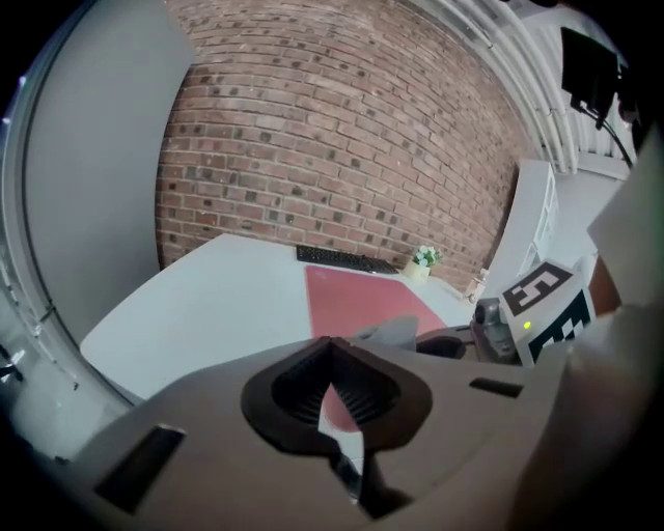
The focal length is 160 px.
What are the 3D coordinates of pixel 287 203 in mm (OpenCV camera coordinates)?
(-168, -233, 585)

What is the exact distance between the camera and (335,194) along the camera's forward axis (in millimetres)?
607

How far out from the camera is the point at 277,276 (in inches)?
15.46

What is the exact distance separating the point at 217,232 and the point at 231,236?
0.09 metres

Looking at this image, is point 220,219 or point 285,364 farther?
point 220,219

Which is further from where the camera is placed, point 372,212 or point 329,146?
point 372,212

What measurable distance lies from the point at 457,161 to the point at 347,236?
76.9 centimetres

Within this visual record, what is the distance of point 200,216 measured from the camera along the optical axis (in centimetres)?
52.1

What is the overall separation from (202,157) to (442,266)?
1.39m

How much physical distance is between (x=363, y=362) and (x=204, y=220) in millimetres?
745

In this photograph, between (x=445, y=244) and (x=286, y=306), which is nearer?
(x=286, y=306)

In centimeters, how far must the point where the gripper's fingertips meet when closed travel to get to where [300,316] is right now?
19.0

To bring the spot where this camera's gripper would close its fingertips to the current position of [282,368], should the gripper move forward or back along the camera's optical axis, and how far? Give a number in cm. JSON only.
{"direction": "back", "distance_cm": 5.2}

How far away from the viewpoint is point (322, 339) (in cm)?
9.5

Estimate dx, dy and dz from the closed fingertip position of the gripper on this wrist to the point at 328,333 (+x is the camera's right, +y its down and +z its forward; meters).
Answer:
(-0.012, 0.073, 0.151)

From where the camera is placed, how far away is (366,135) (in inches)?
20.64

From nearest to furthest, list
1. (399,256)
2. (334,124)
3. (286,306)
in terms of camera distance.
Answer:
(286,306)
(334,124)
(399,256)

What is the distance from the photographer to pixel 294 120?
456mm

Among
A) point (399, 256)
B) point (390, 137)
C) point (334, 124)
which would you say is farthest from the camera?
point (399, 256)

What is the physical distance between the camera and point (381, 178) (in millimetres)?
612

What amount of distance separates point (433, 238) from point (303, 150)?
79.7 centimetres

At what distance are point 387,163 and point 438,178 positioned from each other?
0.32 m

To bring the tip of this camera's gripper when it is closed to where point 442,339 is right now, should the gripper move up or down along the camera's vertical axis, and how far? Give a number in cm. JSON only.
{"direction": "down", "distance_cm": 2.8}

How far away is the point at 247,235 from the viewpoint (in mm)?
600

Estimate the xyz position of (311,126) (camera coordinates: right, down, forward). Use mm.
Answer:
(-70, -517, 477)

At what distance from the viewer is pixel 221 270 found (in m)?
0.34

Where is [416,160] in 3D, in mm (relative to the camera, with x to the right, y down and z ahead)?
(404, -480, 599)
